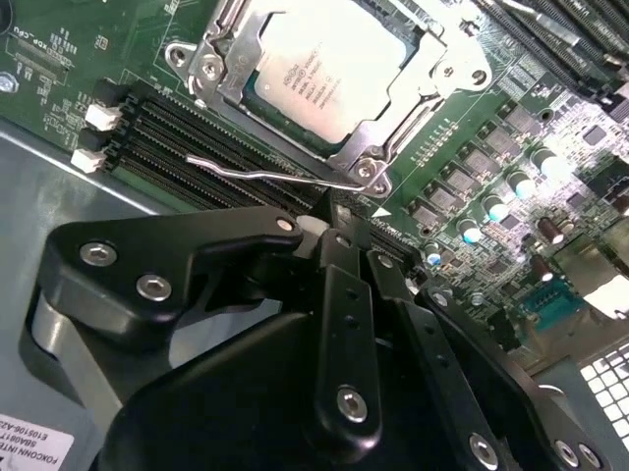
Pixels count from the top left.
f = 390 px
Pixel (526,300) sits 0.20 m from the camera.
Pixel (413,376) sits 0.08 m from the camera.
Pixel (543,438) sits 0.08 m from the camera.
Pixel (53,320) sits 0.07 m from the camera.
